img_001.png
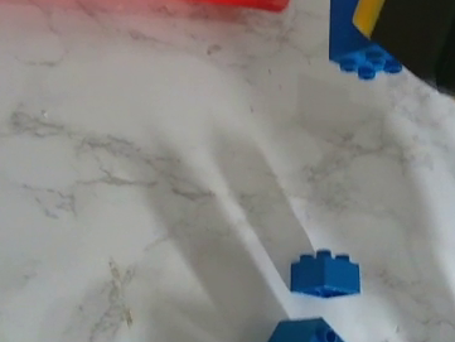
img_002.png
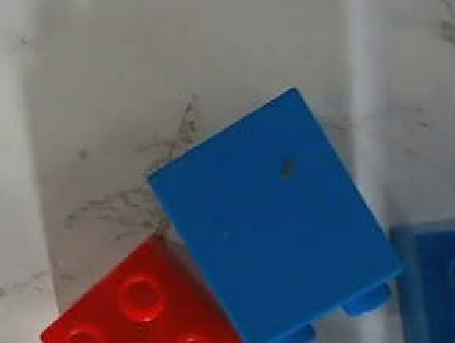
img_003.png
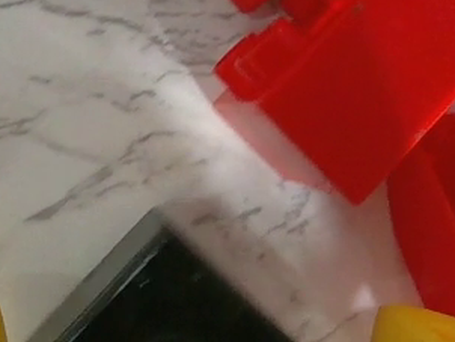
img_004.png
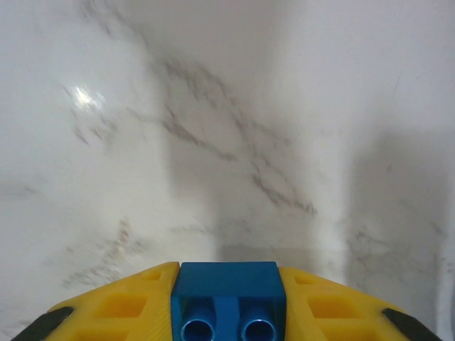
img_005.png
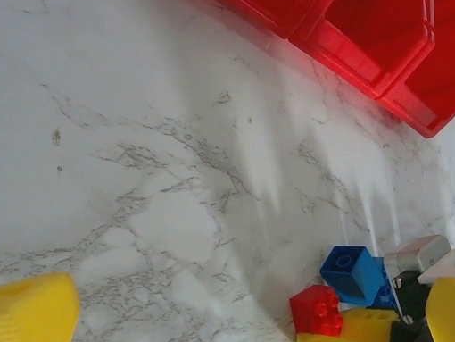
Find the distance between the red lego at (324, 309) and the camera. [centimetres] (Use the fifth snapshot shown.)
25.2 cm.
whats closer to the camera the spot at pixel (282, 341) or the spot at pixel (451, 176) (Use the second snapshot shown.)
The spot at pixel (282, 341).
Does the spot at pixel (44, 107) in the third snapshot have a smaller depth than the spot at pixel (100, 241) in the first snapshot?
Yes.
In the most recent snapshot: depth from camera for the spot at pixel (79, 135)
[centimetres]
19.2 cm.
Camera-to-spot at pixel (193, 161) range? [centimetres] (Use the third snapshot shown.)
10.4 cm.
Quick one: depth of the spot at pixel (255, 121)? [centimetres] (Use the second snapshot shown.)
11.3 cm.
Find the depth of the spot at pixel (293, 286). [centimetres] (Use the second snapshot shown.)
11.3 cm.
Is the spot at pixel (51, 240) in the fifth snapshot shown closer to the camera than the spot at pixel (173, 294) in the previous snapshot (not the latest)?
No.
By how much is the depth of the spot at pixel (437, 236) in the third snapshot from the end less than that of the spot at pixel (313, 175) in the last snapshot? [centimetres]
20.2 cm.
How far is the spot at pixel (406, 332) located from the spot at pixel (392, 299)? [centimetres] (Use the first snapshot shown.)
2.5 cm.
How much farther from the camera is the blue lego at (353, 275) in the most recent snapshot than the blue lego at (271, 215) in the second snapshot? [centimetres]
15.2 cm.
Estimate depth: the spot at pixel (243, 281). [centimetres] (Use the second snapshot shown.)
11.3 cm.
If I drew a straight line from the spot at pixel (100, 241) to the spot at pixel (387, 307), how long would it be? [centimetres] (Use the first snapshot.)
22.0 cm.
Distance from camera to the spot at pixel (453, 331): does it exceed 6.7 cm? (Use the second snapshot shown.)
Yes.
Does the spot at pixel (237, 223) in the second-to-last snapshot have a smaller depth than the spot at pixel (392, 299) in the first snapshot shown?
Yes.
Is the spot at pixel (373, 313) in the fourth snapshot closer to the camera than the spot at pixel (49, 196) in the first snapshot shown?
Yes.
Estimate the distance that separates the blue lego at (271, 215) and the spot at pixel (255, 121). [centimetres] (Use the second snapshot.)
1.7 cm.
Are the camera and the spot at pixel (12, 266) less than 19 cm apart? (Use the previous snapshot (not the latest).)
Yes.
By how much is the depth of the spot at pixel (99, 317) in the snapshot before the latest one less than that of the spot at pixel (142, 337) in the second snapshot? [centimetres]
6.4 cm.
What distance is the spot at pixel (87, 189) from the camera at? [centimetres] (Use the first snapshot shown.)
26.5 cm.
